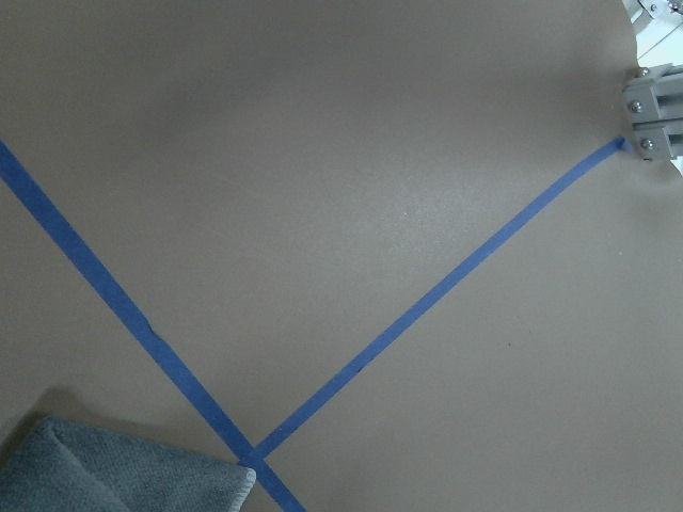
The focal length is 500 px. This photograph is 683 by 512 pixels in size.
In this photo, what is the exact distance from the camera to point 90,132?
0.781 feet

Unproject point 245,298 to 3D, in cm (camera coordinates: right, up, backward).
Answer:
(-5.4, -2.3, -28.0)

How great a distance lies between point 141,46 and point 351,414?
24.2cm

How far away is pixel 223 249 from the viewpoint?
271 millimetres

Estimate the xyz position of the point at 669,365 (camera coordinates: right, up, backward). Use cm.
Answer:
(30.0, -9.8, -45.0)

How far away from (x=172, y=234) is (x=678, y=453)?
50.5cm

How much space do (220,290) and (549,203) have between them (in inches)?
9.75

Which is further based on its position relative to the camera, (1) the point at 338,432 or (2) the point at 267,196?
(1) the point at 338,432

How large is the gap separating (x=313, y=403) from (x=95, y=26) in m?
0.234

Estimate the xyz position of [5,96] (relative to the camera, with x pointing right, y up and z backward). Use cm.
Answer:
(-15.1, 7.3, -22.2)

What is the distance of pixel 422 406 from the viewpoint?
1.116 ft

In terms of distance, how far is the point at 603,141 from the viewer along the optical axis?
0.384 m

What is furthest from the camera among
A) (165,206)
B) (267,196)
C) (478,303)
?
(478,303)

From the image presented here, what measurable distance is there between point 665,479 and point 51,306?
0.537m

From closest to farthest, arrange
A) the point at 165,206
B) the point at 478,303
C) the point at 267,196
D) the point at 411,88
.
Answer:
the point at 165,206, the point at 267,196, the point at 411,88, the point at 478,303

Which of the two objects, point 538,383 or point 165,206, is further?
point 538,383

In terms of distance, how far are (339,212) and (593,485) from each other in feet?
1.109

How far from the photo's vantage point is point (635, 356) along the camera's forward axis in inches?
16.91

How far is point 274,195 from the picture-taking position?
0.920 ft

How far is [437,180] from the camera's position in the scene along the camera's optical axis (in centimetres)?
32.5

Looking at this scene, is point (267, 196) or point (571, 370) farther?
point (571, 370)

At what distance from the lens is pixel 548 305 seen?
0.379m

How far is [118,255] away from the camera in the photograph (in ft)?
0.818
